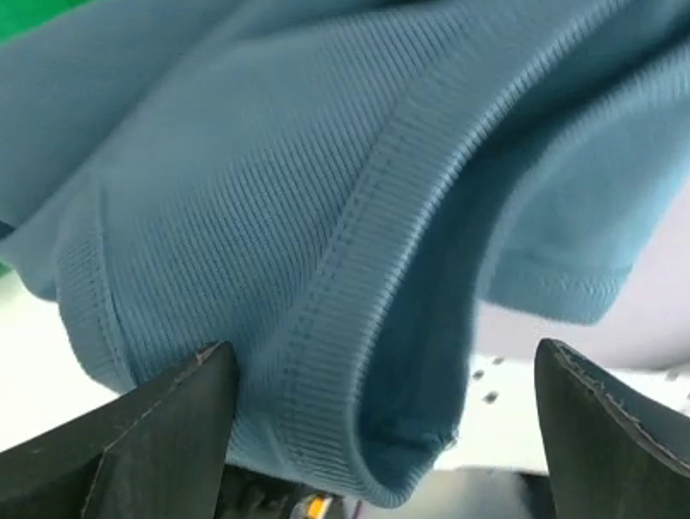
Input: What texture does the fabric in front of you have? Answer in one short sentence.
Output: The fabric has a fine ribbed texture with narrow parallel lines.
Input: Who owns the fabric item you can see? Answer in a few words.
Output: Can't tell from the photo.
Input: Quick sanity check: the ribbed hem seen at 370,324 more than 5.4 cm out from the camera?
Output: yes
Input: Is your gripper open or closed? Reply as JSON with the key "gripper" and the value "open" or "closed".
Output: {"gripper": "open"}
